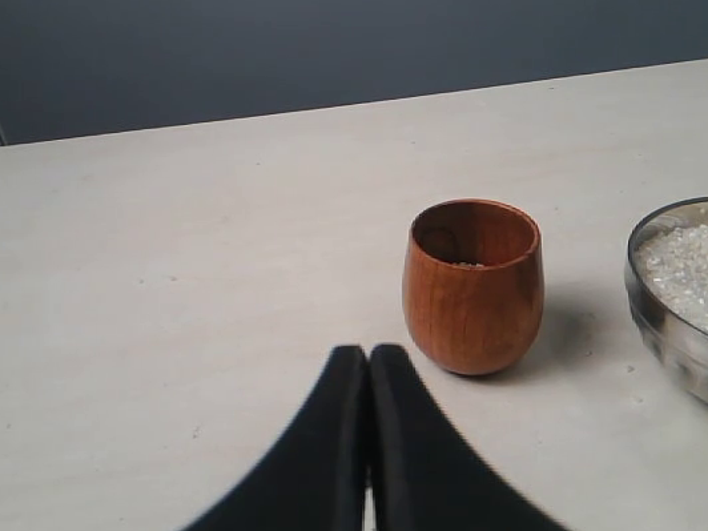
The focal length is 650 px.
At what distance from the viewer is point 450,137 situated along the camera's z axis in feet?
2.026

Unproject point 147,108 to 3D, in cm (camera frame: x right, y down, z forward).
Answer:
(-29.5, -22.4, 92.8)

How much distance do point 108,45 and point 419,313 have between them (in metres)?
0.717

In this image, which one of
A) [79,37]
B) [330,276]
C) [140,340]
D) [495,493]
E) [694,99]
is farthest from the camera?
[79,37]

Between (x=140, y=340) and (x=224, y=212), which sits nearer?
(x=140, y=340)

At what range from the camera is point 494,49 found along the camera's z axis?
96.0cm

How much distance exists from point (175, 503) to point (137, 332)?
0.437 feet

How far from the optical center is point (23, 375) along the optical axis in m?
0.393

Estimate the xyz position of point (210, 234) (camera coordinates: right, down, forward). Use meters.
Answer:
(-0.110, -0.024, 0.505)

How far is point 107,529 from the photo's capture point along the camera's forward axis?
30.8 cm

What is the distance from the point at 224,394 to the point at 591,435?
0.193 meters

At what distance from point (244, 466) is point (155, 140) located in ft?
1.381

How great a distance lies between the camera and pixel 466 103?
0.684 m

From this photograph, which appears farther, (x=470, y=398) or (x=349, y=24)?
(x=349, y=24)

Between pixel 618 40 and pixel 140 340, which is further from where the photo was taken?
pixel 618 40

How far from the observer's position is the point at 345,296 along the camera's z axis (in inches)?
17.00

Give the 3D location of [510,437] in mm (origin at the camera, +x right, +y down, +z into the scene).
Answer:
(78, 85, 333)

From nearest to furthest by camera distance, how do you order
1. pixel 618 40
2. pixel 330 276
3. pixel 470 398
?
1. pixel 470 398
2. pixel 330 276
3. pixel 618 40

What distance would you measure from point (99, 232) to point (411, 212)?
24.7 cm

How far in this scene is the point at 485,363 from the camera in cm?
34.3

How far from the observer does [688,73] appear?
712 millimetres

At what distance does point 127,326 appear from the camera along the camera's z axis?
0.423 m

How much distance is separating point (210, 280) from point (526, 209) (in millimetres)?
244
